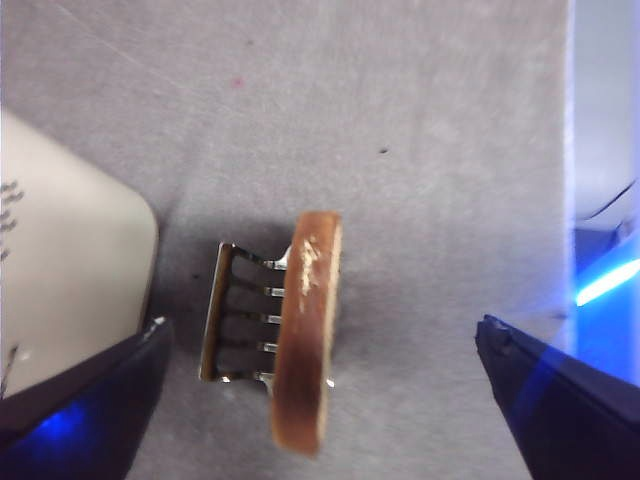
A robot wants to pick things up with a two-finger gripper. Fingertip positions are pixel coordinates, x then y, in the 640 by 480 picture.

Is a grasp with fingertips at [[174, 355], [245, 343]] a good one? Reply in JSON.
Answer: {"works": true}

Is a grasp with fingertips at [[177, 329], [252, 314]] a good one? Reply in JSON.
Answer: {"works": true}

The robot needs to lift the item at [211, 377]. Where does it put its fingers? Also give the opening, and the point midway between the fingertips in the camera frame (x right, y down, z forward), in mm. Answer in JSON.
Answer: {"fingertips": [[199, 310], [238, 309]], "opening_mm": 30, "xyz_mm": [-78, 50, 326]}

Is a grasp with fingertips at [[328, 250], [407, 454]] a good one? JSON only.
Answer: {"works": false, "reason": "finger_hits_object"}

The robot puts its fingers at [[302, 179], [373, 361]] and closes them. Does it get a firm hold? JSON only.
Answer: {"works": true}

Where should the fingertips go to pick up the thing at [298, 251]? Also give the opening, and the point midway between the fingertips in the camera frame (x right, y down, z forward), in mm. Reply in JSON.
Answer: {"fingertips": [[274, 279], [369, 281]], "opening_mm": 43, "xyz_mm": [-3, 18, 201]}

